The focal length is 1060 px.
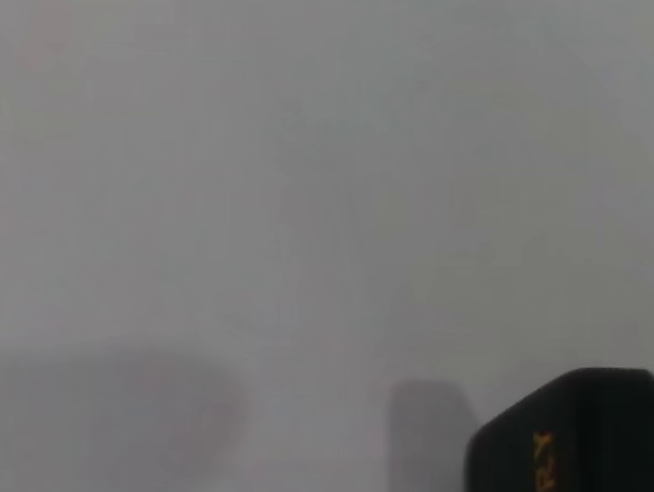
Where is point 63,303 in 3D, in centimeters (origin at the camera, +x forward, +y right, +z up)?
(35.9, -8.7, -1.9)

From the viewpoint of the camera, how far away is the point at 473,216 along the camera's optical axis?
0.371 meters

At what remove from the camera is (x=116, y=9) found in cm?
40.0

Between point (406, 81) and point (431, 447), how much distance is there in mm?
135

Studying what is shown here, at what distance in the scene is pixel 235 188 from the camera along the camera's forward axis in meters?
0.377

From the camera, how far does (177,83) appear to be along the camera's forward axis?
0.389 m

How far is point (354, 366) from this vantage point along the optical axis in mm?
352

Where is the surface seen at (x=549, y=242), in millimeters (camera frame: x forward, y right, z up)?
(367, 77, 1)

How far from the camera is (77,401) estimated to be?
348mm

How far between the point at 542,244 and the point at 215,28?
0.470 feet

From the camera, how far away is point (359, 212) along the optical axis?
0.373 m

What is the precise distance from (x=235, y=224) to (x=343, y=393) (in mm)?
71

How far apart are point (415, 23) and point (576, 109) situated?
6.8 centimetres

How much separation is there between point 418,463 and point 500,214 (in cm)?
9.2

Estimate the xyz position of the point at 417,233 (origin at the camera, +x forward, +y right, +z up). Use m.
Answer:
(0.369, 0.031, 0.004)

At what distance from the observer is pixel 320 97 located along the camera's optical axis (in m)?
0.390

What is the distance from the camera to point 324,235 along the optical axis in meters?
0.370

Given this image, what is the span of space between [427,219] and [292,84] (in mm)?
72
